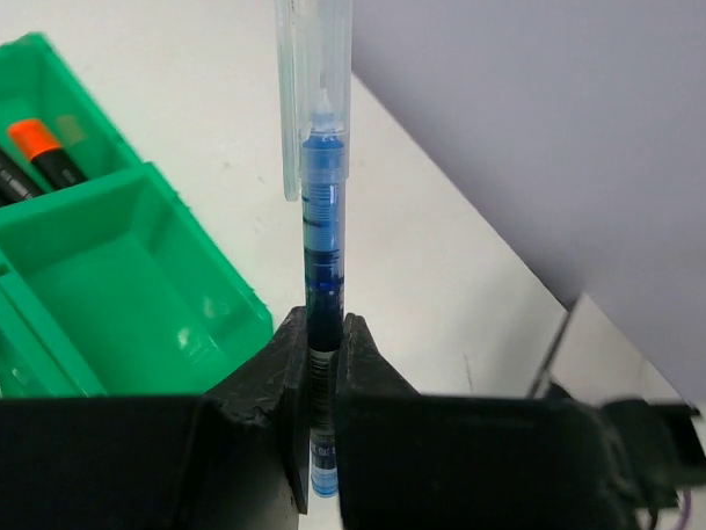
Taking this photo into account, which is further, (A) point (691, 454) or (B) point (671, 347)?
(B) point (671, 347)

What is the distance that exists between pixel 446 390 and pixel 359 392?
1.332 feet

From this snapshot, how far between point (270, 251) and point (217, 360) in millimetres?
124

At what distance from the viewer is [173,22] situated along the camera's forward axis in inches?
21.03

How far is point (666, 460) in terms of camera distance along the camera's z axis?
1.158ft

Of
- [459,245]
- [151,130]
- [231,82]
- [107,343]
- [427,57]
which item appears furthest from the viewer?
[427,57]

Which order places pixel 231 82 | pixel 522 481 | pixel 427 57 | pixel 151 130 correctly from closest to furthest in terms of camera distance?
pixel 522 481 → pixel 151 130 → pixel 231 82 → pixel 427 57

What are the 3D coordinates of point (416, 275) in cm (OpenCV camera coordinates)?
(7.3, 1.2, 52.4)

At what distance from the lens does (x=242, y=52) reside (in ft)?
1.87

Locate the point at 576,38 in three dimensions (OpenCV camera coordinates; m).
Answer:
(0.259, -0.261, 0.528)

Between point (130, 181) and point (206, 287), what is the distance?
0.09 m

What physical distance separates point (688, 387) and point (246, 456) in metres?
0.78

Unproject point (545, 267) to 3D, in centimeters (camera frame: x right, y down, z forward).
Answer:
(28.6, 0.4, 67.8)

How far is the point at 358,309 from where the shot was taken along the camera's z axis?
18.01 inches

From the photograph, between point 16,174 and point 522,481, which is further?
point 16,174

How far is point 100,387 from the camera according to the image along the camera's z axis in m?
0.24

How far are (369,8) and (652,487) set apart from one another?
0.65 m

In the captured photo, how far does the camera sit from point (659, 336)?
0.63 meters

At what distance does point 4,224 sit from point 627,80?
1.982ft

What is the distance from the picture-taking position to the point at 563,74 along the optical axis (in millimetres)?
552

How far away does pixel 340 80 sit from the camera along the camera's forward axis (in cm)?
9.6

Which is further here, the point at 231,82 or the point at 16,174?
the point at 231,82

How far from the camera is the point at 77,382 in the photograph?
234 mm
